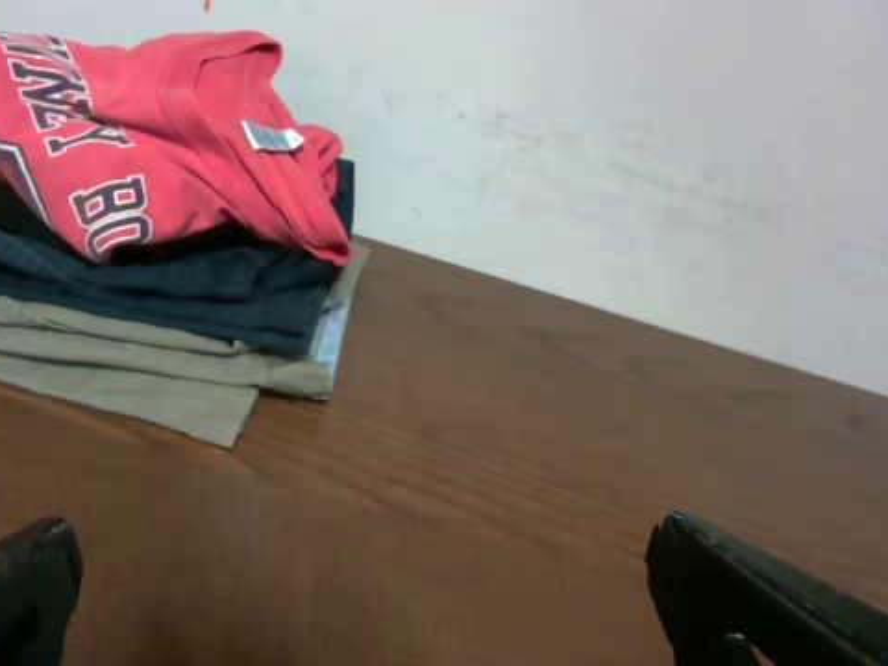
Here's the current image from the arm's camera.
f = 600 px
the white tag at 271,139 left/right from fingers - left by 6.1 cm
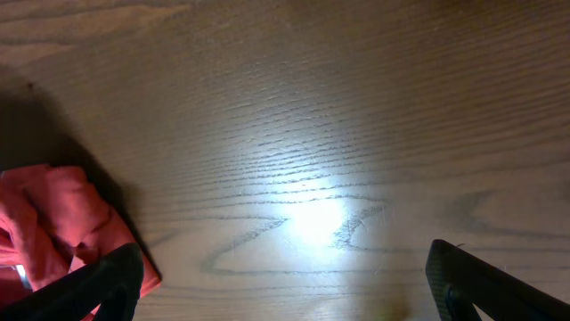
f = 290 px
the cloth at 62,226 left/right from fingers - left by 19.1 cm
